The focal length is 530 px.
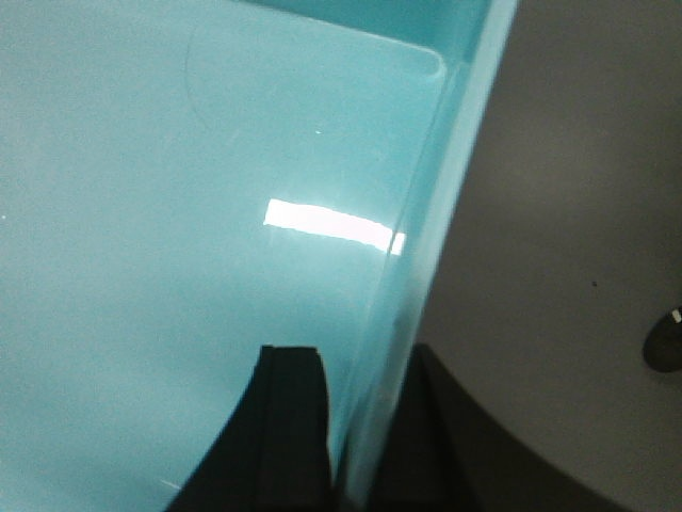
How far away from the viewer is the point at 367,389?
0.097 metres

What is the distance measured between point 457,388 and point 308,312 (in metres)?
0.118

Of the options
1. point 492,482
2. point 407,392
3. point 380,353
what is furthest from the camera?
point 380,353

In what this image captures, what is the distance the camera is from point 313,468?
7.5cm

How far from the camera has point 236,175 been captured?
203mm

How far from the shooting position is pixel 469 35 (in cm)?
17.0

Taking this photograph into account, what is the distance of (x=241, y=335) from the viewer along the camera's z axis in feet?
0.672

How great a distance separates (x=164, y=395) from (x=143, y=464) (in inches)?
1.02

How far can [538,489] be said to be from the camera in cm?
6.6

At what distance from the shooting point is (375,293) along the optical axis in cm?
20.4

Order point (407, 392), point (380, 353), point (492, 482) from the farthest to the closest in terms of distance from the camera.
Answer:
1. point (380, 353)
2. point (407, 392)
3. point (492, 482)

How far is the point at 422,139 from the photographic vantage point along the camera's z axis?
20.6 centimetres

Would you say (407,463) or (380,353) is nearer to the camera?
(407,463)

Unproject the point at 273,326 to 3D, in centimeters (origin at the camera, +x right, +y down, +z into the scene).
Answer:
(-2.6, 3.4, 20.5)

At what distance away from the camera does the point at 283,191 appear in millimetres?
203

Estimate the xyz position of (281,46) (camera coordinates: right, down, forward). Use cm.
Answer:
(-2.2, -7.5, 20.4)

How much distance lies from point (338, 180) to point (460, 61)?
0.202 feet

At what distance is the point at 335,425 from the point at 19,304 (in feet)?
0.418

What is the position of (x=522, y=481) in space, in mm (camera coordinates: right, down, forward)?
(23, 30, 67)

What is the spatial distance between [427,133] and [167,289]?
0.116 m

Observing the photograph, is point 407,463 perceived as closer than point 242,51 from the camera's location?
Yes

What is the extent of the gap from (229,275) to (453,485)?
144 millimetres

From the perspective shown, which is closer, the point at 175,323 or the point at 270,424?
the point at 270,424
